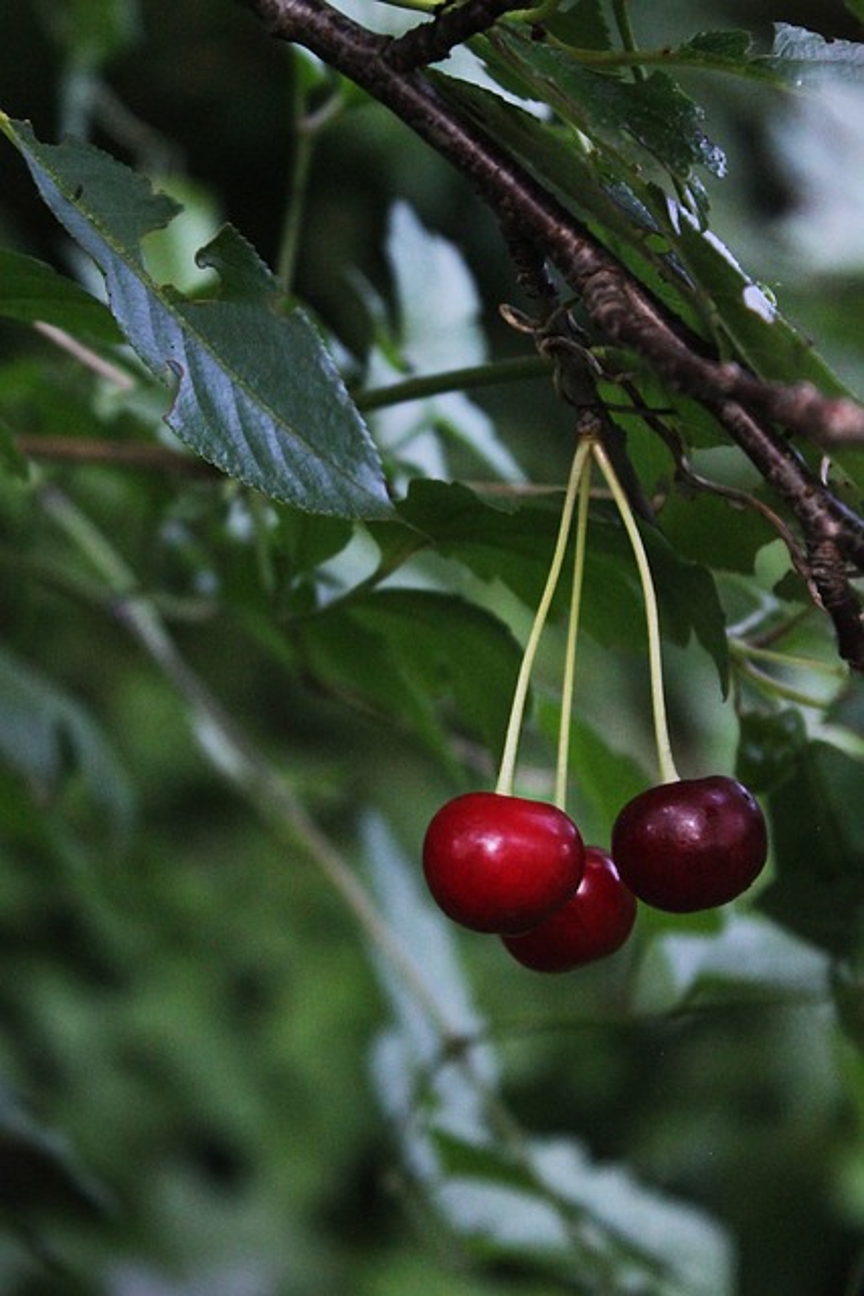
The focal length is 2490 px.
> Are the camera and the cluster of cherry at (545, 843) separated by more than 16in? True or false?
false
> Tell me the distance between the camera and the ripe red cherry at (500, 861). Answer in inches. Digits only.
11.4
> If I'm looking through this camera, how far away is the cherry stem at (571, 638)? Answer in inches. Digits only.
11.9
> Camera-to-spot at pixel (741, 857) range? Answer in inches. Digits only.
11.6
